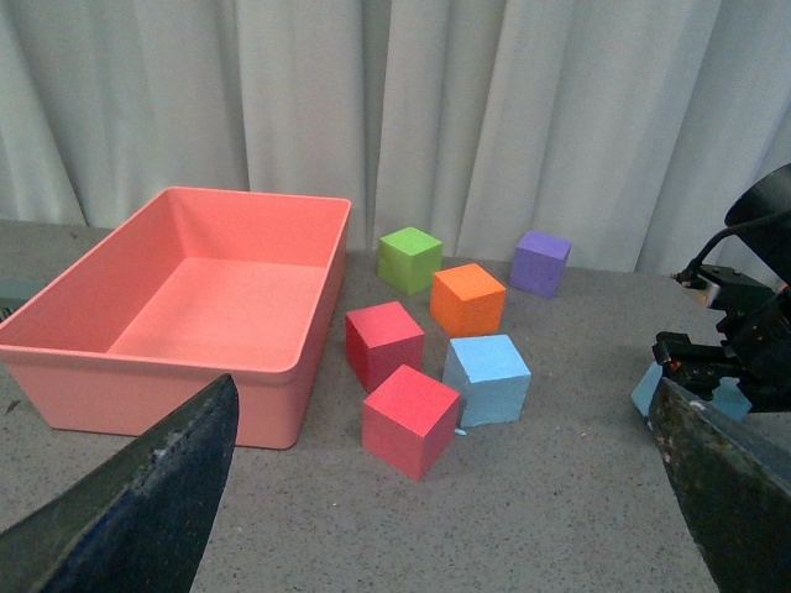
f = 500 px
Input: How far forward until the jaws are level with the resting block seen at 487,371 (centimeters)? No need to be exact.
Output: I'd say 27 cm.
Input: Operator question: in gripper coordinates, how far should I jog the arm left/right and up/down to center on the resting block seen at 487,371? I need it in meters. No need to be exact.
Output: Move 0.07 m right and 0.20 m down.
